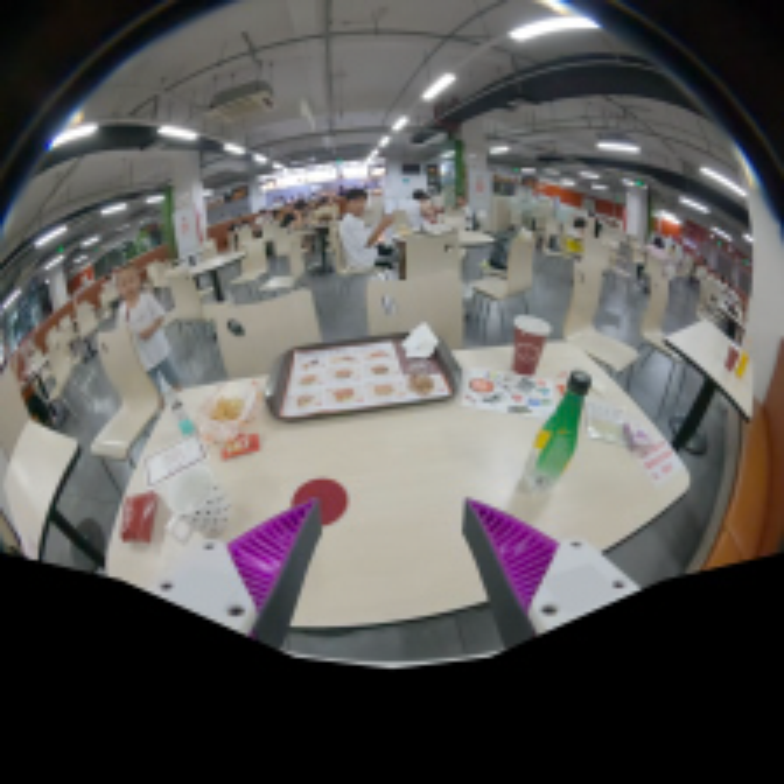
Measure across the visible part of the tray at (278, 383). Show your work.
Actual size ≈ 43.0 cm
Edges: (269, 388), (456, 363)
Size in pixels = √((456 - 269)² + (388 - 363)²) = 189 px
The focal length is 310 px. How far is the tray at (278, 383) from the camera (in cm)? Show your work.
Distance from the camera = focal length · actual size / size in pixels = 310 · 43.0 / 189 = 70.5 cm
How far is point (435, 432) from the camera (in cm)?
55.9
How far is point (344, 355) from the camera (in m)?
0.78
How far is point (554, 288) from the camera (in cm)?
351.0
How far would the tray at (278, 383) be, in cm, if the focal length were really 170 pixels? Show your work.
Distance from the camera = focal length · actual size / size in pixels = 170 · 43.0 / 189 = 38.7 cm
